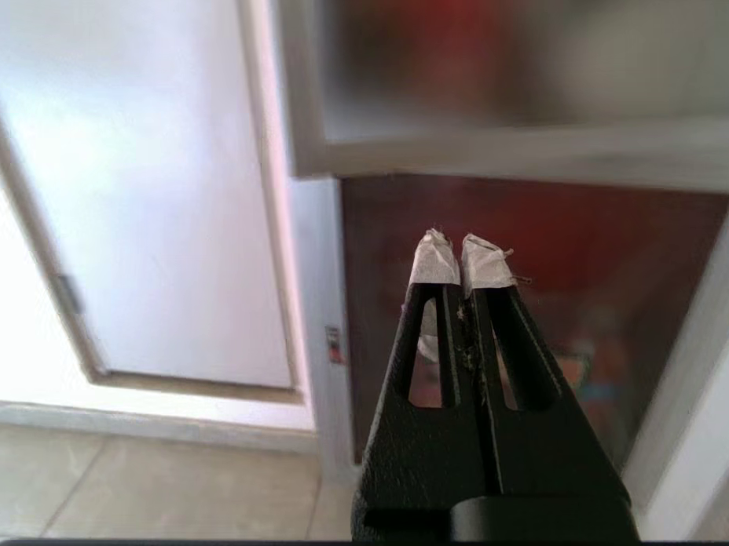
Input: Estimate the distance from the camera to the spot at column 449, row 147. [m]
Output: I'd say 0.50 m.
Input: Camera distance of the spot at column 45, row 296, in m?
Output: Depth: 1.22 m.
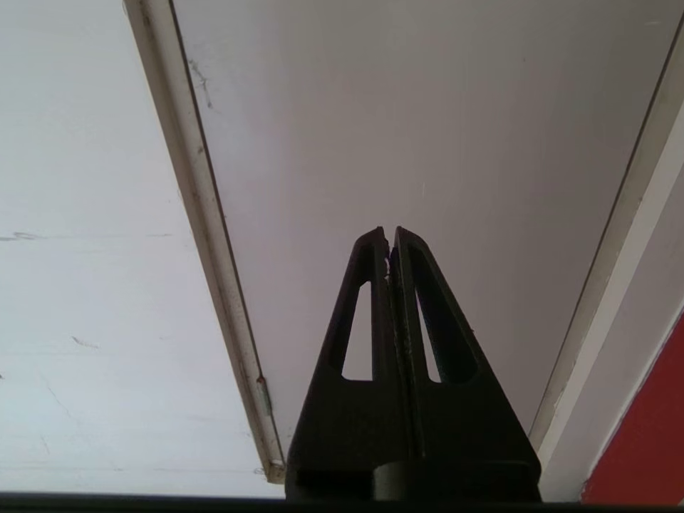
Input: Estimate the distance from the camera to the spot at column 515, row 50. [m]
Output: I'd say 0.48 m.
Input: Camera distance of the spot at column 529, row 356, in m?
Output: Depth: 0.76 m.
